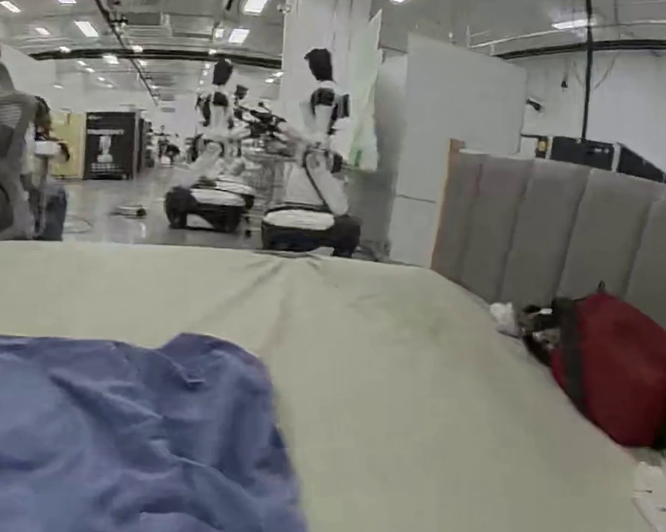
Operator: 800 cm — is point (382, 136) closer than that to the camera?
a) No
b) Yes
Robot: b
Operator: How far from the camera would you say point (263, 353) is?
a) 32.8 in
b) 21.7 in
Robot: b
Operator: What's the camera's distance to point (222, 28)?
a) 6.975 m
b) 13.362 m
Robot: a
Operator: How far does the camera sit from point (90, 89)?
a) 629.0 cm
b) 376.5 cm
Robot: a
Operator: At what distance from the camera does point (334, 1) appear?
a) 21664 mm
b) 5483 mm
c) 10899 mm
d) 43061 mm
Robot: b
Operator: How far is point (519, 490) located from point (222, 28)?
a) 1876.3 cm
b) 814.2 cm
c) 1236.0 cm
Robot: b
